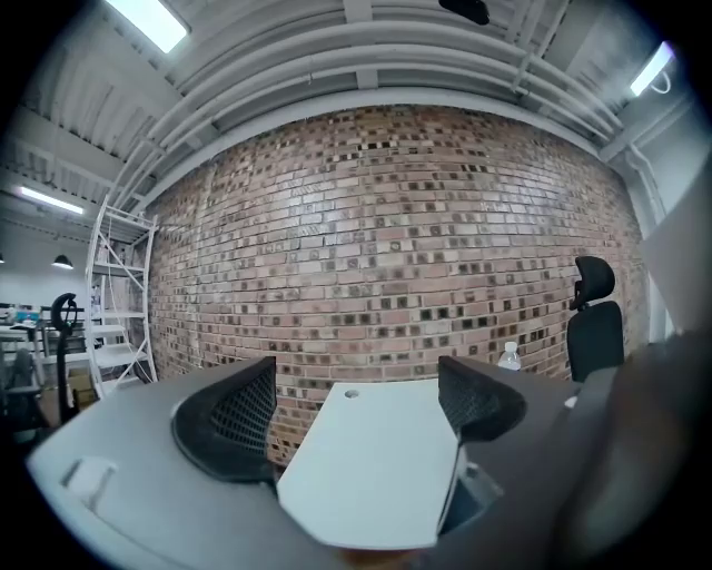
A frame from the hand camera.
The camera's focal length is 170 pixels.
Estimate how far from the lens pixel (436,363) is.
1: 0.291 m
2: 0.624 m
2: 0.624 m
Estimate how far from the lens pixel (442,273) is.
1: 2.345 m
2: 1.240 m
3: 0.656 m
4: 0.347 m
3: 0.656 m
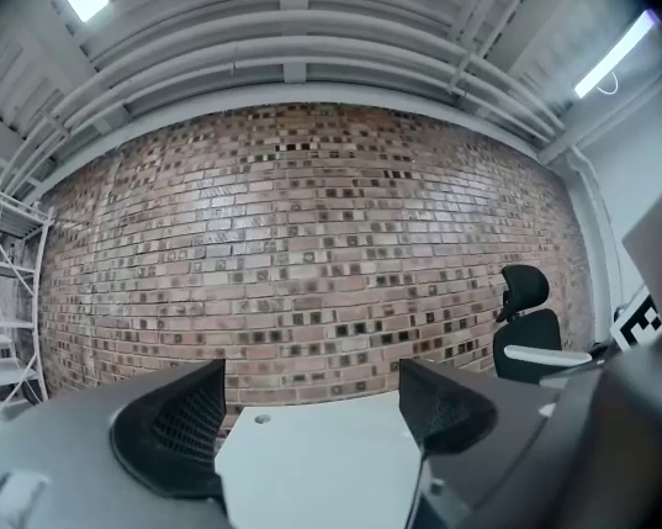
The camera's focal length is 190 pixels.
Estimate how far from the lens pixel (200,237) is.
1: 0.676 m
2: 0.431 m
1: 0.676 m
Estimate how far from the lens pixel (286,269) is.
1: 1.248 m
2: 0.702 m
2: 0.702 m
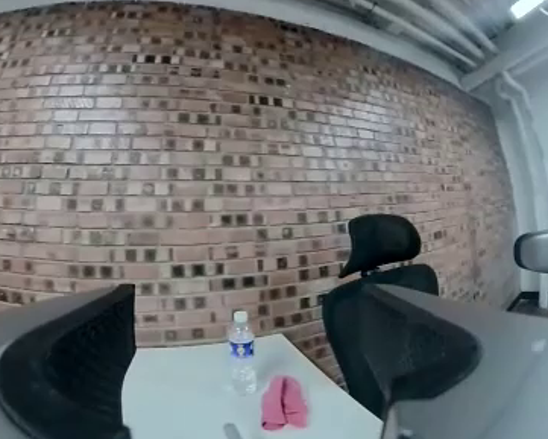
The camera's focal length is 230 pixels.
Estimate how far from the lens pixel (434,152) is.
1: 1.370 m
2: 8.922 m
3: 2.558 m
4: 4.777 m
1: 1.370 m
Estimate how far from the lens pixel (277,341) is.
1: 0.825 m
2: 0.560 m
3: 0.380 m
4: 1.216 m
1: 0.825 m
